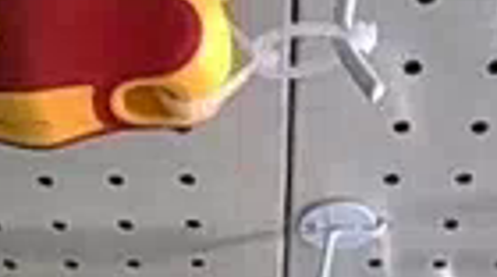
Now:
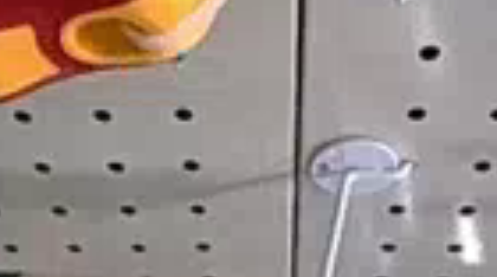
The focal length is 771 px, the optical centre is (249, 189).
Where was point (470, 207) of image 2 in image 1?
[441, 261]
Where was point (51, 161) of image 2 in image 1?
[67, 220]
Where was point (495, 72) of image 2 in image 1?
[458, 144]
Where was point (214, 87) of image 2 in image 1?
[217, 156]
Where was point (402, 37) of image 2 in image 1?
[379, 114]
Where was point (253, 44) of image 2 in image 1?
[250, 119]
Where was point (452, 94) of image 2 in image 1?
[422, 162]
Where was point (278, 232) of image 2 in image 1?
out of view
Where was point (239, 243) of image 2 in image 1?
out of view
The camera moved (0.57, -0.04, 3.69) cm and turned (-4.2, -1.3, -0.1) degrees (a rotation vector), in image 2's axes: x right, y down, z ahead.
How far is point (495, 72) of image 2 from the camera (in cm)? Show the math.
Match in image 1: (458, 144)
Lens distortion: small
Without the rotation = (458, 144) rotated by (4.2, 1.3, 0.1) degrees = (479, 87)
Disparity in x = 479 - 495 = -16 px
Pixels from centre = 479 - 249 = 230 px
Depth = (focal length × move right - pixels from centre × move ahead) / disparity = (771 × 0.57 - 230 × 3.69) / (-16) = (439.47 - 848.7) / (-16) = -409.23 / (-16) = 25.6 cm
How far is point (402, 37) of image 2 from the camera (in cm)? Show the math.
Match in image 1: (379, 114)
Lens distortion: small
Without the rotation = (379, 114) rotated by (4.2, 1.3, 0.1) degrees = (399, 56)
Disparity in y = 56 - 37 = 19 px
Pixels from centre = 56 - 189 = -133 px
Depth = (focal length × move down - pixels from centre × move ahead) / disparity = (771 × (-0.04) - (-133) × 3.69) / 19 = (-30.84 - (-490.77)) / 19 = 459.93 / 19 = 24.2 cm
